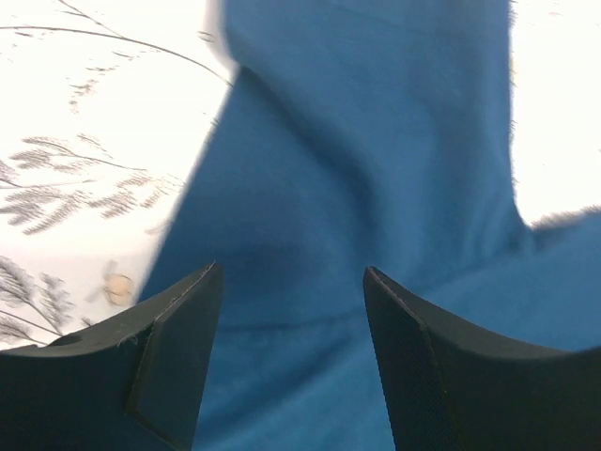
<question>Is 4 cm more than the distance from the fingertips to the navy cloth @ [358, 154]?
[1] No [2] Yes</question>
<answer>1</answer>
